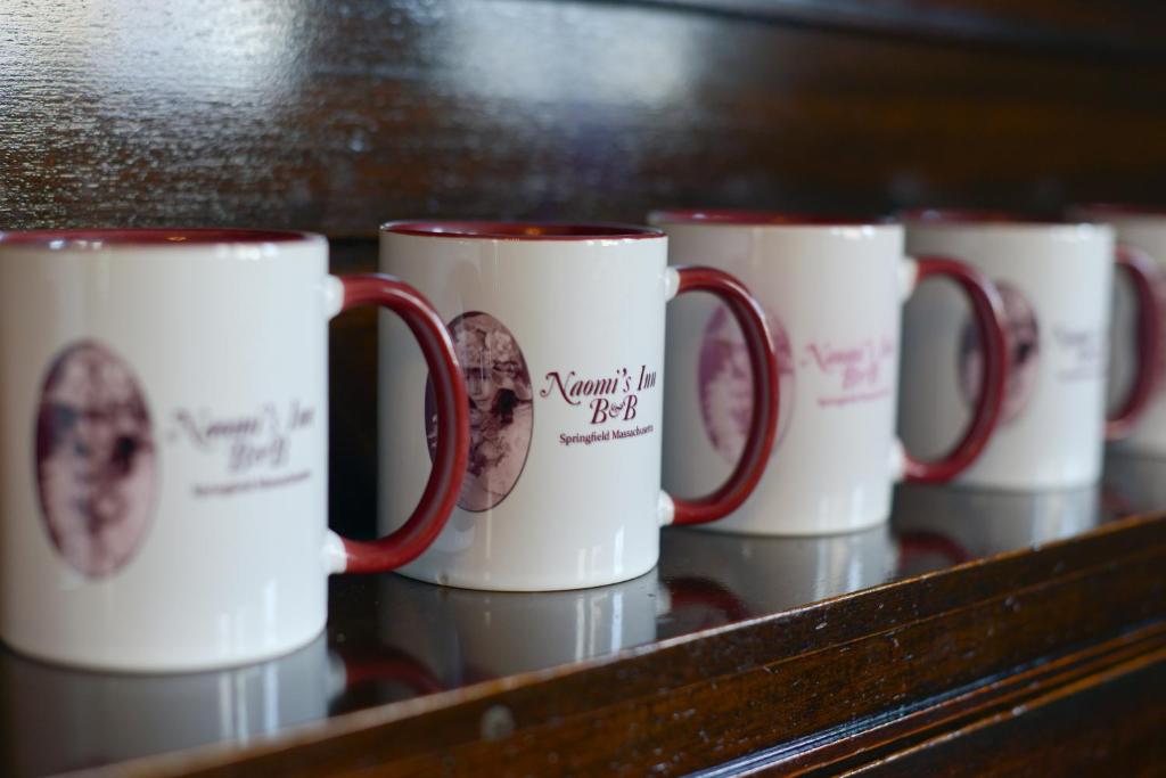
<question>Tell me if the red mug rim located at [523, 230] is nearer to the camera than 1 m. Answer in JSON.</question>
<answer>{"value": true}</answer>
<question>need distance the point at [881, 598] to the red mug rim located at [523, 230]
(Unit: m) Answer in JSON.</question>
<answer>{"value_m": 0.149}</answer>
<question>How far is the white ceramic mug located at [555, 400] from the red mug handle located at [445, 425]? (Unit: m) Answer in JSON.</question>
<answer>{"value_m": 0.031}</answer>
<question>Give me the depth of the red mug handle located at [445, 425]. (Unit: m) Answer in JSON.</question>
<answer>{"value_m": 0.560}</answer>
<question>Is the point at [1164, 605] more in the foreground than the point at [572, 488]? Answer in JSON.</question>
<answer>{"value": false}</answer>
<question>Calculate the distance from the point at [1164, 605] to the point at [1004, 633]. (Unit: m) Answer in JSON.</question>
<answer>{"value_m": 0.104}</answer>
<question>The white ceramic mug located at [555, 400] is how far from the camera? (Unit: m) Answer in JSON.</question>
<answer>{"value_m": 0.571}</answer>
